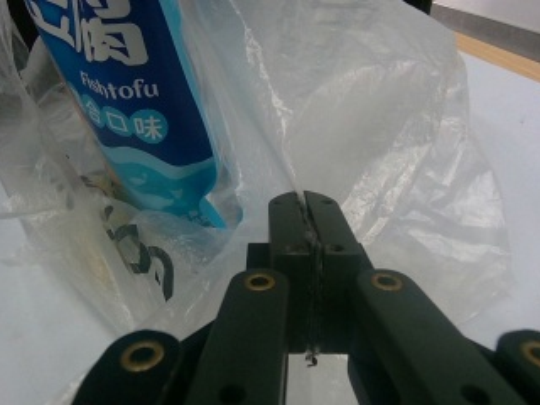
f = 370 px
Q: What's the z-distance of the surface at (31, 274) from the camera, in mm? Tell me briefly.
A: Seen from the camera, the surface at (31, 274) lies at a depth of 227 mm.
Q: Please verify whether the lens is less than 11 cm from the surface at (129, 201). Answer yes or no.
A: no
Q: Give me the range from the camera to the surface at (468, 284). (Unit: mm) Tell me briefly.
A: Looking through the camera, the surface at (468, 284) is about 193 mm away.
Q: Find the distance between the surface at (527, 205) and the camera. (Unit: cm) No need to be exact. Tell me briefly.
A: Looking through the camera, the surface at (527, 205) is about 22 cm away.
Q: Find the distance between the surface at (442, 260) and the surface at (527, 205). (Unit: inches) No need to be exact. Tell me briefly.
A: As the crow flies, the surface at (442, 260) to the surface at (527, 205) is 3 in.
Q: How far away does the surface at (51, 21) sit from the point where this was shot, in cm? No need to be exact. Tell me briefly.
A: The distance from the camera to the surface at (51, 21) is 14 cm.
